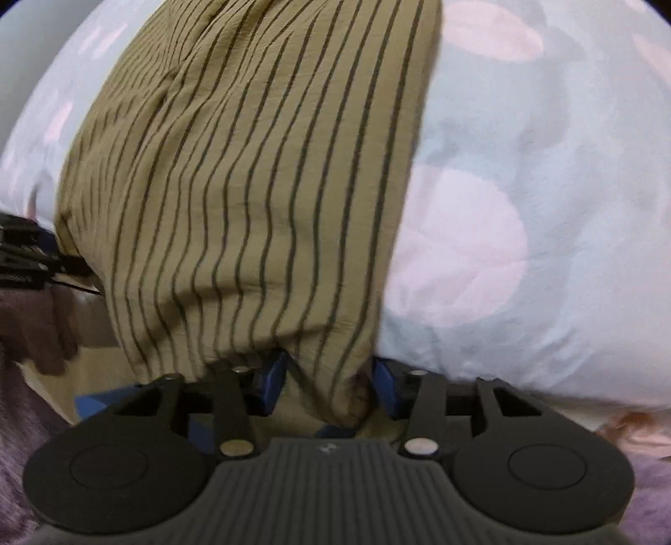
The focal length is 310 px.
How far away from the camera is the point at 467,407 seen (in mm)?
76

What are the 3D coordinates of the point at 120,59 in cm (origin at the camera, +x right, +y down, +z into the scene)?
(-23.1, -24.7, 22.1)

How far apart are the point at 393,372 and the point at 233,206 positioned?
90mm

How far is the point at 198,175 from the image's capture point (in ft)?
0.432

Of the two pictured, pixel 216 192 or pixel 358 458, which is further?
pixel 216 192

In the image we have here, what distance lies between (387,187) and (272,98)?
80mm

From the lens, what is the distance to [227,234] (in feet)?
0.410

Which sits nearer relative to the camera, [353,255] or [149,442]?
[149,442]

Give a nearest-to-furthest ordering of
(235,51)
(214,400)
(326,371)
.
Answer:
(214,400) < (326,371) < (235,51)

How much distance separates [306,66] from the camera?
0.142m

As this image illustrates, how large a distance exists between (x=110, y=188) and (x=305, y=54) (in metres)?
0.155

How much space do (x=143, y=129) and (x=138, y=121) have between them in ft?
0.038

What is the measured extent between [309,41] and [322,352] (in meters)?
0.167

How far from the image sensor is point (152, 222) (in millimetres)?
149

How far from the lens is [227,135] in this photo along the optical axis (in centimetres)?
13.0

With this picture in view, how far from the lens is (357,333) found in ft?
0.375

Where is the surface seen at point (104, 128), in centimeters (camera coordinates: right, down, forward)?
(-19.5, -13.5, 19.5)

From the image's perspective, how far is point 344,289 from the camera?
12.3 cm

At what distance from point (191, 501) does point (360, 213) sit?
0.368 feet

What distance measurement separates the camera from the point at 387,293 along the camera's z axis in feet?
0.400

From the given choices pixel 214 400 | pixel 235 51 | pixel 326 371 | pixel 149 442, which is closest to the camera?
pixel 149 442

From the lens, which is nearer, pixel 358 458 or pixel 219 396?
pixel 358 458

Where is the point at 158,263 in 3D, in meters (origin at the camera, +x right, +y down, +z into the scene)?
(-0.080, -0.010, 0.132)
